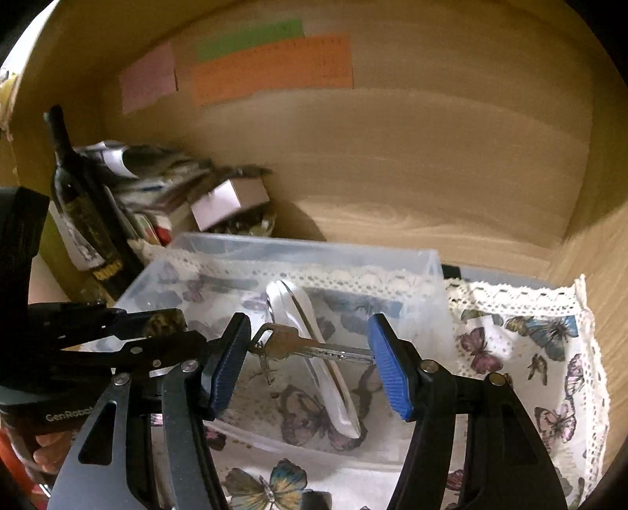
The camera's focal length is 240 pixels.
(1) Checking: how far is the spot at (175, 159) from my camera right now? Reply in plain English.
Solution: It's about 286 mm away.
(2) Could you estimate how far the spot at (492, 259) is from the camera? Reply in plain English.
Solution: Around 267 mm.
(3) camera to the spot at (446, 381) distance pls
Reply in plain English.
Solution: Its depth is about 63 mm.
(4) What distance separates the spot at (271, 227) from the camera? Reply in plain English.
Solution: Estimated at 286 mm.
